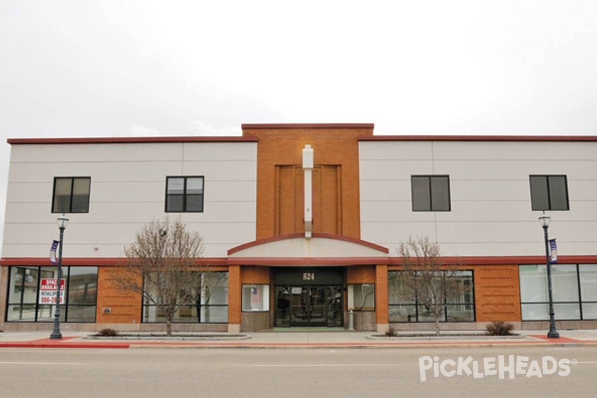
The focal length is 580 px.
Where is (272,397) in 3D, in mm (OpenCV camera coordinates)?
(-449, 3406, 9914)

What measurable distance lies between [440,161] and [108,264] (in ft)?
51.9

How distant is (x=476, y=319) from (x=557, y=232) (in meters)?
5.54

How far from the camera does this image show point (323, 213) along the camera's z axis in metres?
27.0

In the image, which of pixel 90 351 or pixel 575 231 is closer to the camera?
pixel 90 351

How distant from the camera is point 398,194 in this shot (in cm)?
2655

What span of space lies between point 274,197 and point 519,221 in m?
11.2

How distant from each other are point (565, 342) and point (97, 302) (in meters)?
19.0

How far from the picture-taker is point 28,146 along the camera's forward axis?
27359 millimetres

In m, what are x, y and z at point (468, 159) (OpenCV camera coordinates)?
(7.90, -1.84, 26.84)

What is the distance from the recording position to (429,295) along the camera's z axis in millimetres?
23125

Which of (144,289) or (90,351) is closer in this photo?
(90,351)

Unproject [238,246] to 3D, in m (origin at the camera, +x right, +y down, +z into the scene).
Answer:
(-2.65, 2.08, 25.48)

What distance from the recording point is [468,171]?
26.8 meters

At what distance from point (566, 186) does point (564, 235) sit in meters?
2.29

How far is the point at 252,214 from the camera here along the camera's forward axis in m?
26.4

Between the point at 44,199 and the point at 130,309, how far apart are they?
6680 millimetres

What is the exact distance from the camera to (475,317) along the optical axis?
25.4 metres

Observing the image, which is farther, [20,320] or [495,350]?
[20,320]

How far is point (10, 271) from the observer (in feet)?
85.8

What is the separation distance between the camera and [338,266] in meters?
26.6
